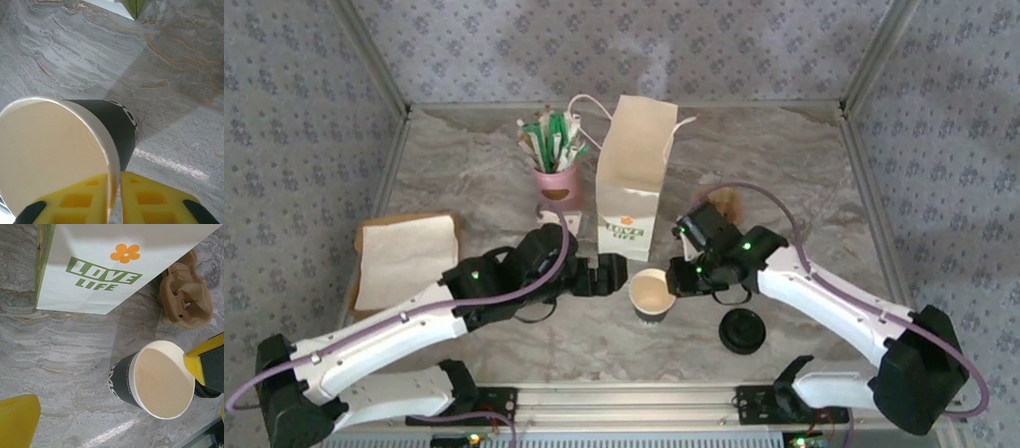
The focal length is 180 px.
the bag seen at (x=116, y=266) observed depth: 169 mm.
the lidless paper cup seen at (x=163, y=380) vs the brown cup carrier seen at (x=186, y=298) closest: The lidless paper cup.
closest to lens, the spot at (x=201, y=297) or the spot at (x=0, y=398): The spot at (x=0, y=398).
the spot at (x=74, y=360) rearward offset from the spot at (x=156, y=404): 41 mm.
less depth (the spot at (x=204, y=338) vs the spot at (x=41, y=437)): The spot at (x=41, y=437).
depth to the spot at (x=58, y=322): 281 mm.
